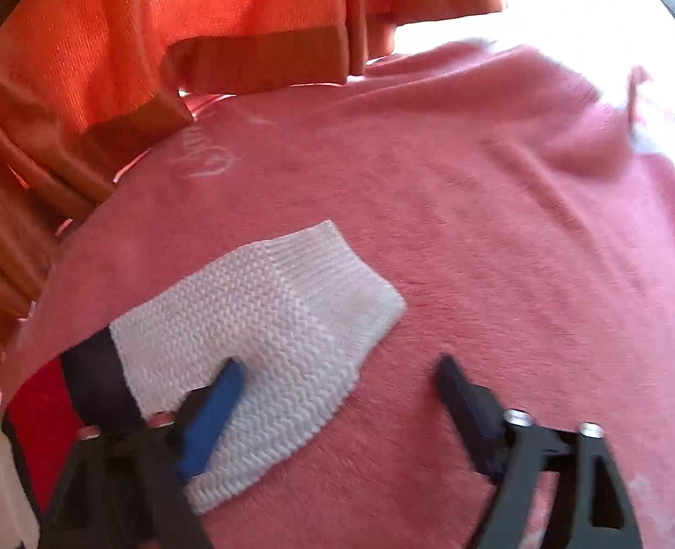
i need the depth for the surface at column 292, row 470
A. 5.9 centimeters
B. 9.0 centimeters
B
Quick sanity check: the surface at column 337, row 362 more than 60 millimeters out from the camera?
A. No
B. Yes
B
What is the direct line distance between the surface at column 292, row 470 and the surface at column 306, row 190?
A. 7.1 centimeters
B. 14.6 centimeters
B
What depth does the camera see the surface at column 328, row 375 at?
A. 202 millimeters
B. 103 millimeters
B
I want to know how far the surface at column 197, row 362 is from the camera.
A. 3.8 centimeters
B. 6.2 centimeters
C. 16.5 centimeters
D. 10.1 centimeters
D
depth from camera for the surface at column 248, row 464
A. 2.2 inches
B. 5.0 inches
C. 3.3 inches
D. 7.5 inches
C
